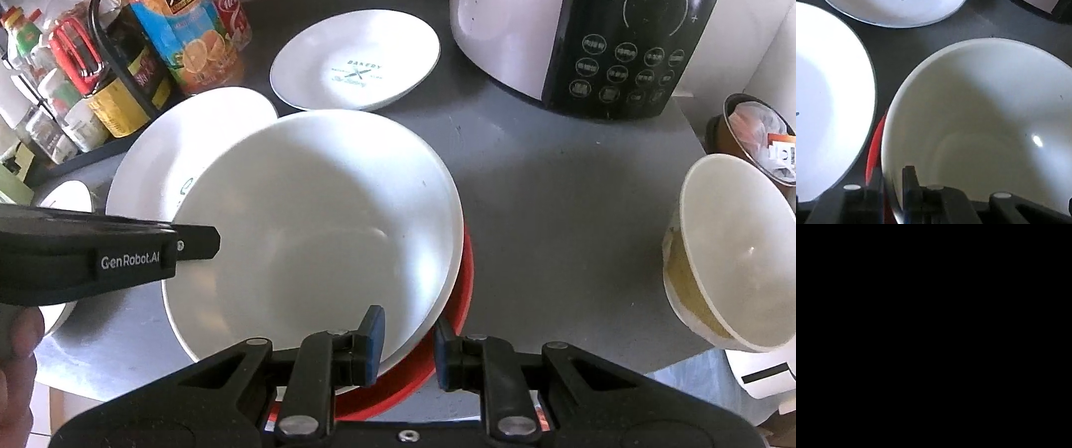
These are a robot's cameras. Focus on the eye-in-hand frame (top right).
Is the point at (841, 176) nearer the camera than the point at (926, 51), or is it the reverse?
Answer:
point at (841, 176)
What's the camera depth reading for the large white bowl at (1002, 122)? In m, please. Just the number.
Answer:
0.211
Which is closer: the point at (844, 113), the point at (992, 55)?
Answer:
point at (992, 55)
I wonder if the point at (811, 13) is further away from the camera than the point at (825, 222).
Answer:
yes
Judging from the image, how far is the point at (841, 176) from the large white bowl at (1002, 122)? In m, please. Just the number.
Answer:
0.119
